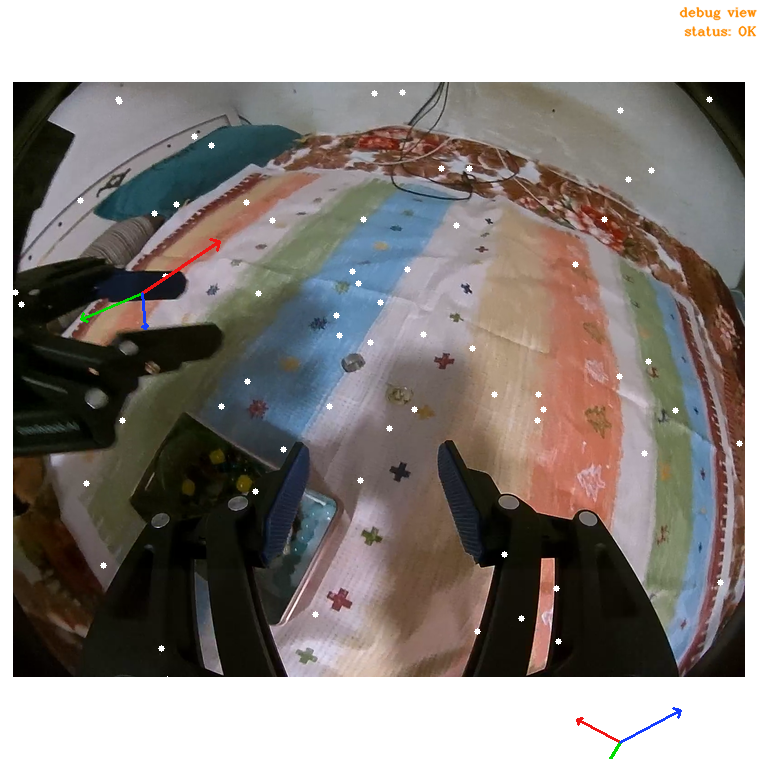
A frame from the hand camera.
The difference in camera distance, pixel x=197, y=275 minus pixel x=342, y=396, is 4.0 inches.
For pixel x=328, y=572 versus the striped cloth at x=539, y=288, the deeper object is the striped cloth at x=539, y=288.
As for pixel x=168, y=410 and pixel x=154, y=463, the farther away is pixel x=168, y=410.
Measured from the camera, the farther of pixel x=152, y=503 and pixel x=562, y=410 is pixel x=562, y=410.
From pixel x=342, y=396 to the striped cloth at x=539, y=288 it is 11.8 inches.
